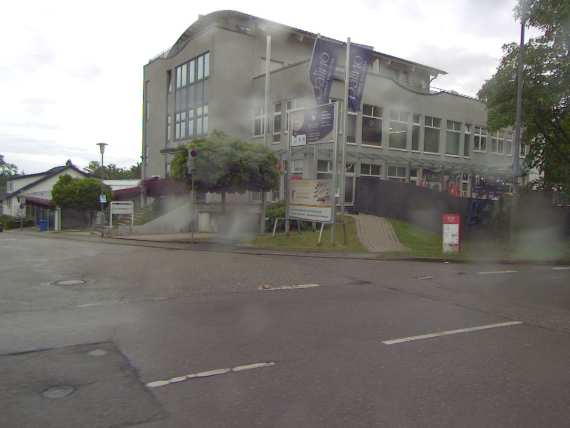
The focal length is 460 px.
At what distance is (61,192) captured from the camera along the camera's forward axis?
39014mm

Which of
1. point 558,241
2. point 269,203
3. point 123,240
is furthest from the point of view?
point 269,203

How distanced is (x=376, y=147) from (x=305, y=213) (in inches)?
544

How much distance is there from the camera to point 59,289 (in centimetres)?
741

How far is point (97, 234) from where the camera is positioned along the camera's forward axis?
2323 cm

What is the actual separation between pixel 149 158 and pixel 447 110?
930 inches

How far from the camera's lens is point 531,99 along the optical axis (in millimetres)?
15400

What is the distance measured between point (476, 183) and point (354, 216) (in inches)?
760

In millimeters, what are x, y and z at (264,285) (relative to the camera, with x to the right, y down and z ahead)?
(-367, 1221, 8323)

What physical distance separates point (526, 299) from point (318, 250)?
6841mm

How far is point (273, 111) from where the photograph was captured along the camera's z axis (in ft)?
96.2

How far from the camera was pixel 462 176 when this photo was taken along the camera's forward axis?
3617cm

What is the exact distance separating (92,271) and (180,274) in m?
1.88

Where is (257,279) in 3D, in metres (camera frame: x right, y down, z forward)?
(-0.54, 1.18, 8.79)

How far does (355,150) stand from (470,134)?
41.2 feet

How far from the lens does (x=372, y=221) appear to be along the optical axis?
21080mm

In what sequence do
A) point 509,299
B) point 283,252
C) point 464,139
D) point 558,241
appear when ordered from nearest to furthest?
point 509,299 < point 283,252 < point 558,241 < point 464,139

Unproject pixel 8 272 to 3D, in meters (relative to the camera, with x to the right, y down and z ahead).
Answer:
(-5.30, 1.09, 8.76)

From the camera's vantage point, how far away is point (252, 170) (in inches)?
697

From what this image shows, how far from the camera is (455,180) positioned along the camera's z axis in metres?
35.5

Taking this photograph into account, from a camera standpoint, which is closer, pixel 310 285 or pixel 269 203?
pixel 310 285

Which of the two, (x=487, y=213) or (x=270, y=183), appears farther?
(x=487, y=213)
